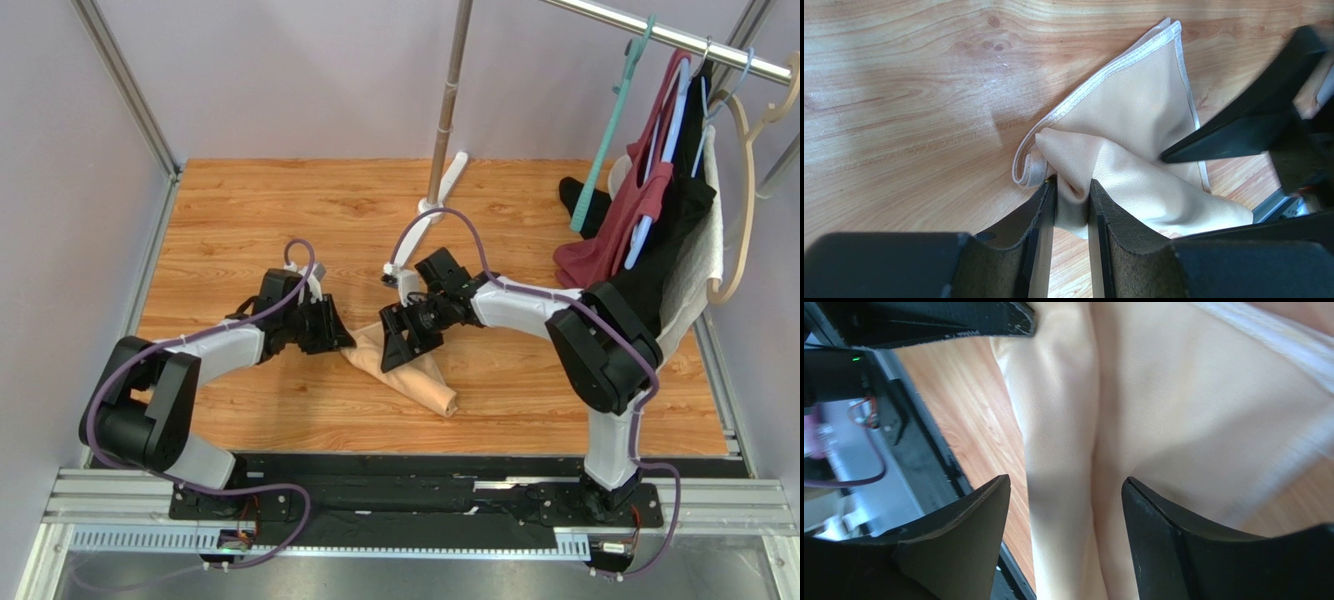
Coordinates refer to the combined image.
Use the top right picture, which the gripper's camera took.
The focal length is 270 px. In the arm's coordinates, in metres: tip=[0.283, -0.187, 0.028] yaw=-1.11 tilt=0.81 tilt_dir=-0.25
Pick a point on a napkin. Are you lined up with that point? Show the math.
Napkin: pixel (1128, 112)
Going straight down, the gripper lands at: (1071, 185)
Gap right in the picture ≈ 0.061 m
Gap up in the picture ≈ 0.033 m
Picture right, in the arm's axes = (cos(yaw), sin(yaw)) = (cos(-1.11), sin(-1.11)) = (0.445, -0.896)
Picture up, in the arm's axes = (-sin(yaw), cos(yaw)) = (0.896, 0.445)
Move = gap right * picture right + gap up * picture up = 0.061 * (0.445, -0.896) + 0.033 * (0.896, 0.445) = (0.057, -0.040) m
Target = tip + move = (0.283, -0.187) + (0.057, -0.040) = (0.340, -0.227) m
Length of the move = sqrt(0.057^2 + (-0.040)^2) = 0.070 m
Lined up (within 0.02 m)? 0.070 >= 0.02, so no
